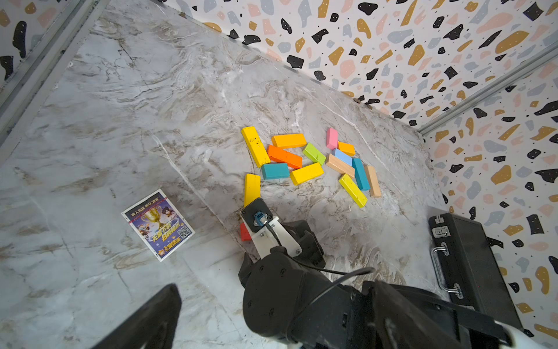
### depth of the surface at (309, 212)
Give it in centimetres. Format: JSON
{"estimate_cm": 44.4}

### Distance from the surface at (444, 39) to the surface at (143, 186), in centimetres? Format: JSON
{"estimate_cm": 84.0}

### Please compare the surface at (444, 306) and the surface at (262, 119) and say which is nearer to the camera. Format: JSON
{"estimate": "surface at (444, 306)"}

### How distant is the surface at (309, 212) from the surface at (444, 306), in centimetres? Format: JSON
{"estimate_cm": 30.6}

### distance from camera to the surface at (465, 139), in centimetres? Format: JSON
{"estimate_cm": 72.9}

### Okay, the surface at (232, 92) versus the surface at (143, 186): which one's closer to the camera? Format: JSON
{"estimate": "surface at (143, 186)"}

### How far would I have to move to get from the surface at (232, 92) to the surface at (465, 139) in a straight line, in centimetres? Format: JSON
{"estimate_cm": 85.3}

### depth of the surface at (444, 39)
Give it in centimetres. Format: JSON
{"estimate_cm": 56.4}

